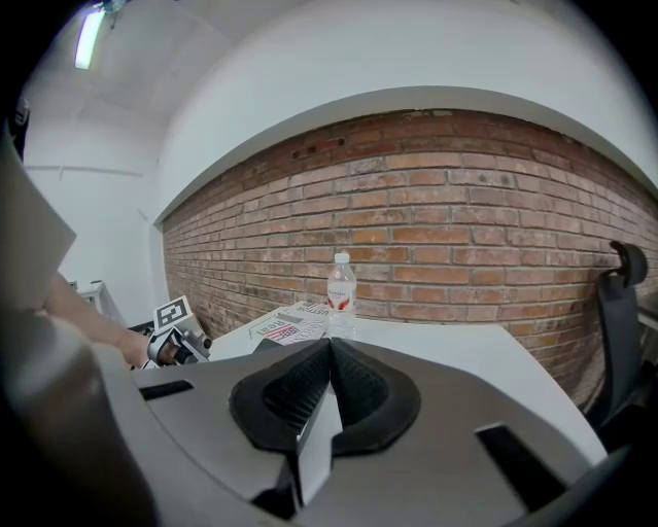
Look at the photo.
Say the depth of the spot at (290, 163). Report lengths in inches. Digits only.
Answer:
22.4
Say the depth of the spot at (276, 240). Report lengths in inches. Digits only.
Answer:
24.9
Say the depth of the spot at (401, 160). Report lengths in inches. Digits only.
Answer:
16.2
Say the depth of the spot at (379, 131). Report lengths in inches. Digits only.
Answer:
16.6
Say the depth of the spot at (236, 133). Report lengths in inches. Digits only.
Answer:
19.4
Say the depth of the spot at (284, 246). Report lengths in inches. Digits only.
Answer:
24.3
